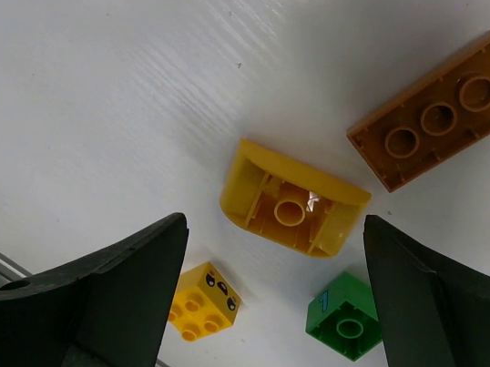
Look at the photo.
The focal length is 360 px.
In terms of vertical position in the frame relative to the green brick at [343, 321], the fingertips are further up.
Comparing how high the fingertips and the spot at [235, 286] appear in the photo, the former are higher.
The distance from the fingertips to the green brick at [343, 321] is 70 millimetres.
